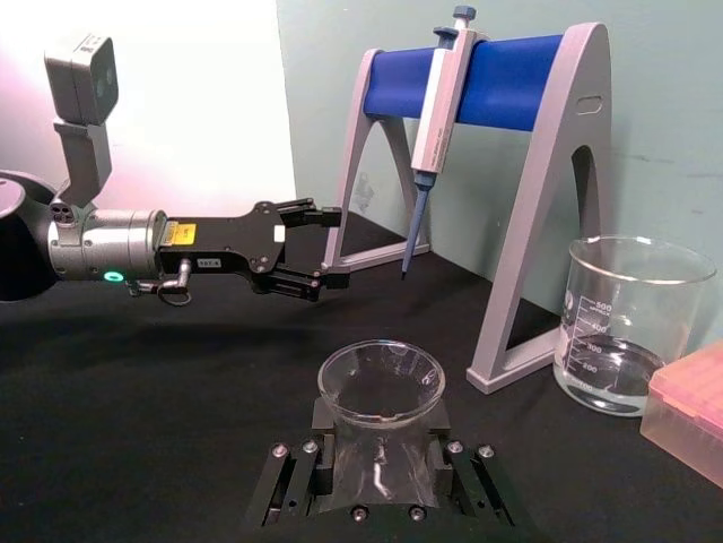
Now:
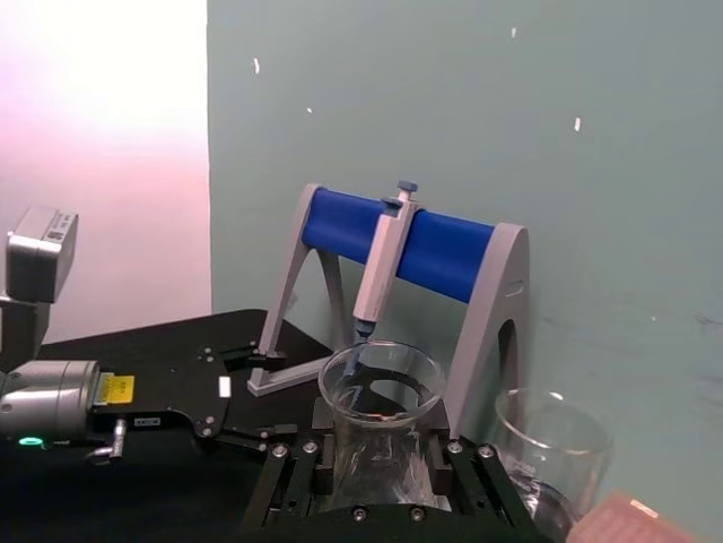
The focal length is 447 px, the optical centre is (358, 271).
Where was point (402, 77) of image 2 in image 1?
out of view
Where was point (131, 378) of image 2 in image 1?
[193, 226]
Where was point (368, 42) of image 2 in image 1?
out of view
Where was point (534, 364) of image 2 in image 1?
[623, 214]
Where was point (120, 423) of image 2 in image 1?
[184, 262]
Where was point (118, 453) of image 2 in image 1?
[182, 284]
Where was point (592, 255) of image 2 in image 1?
[700, 59]
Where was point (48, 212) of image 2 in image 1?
[82, 35]
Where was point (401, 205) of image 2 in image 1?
[457, 33]
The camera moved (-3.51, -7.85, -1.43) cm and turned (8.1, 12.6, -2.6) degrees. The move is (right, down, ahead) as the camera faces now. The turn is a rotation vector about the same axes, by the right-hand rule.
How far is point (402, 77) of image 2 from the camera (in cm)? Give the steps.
Match in image 1: out of view, so can't triangulate
Depth by eye ~ 54.7 cm
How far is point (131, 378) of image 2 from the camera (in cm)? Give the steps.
Match in image 1: (193, 226)
Lens distortion: small
Corrected for the turn = (193, 226) rotated by (-8.1, -12.6, 2.6) degrees = (72, 277)
Disparity in y = 277 - 378 = -101 px
Pixels from centre = 277 - 271 = 6 px
Depth = (focal length * move down - pixels from centre * move ahead) / disparity = (447 * (-7.85) - 6 * (-1.43)) / (-101) = (-3508.95 - (-8.58)) / (-101) = -3500.37 / (-101) = 34.7 cm
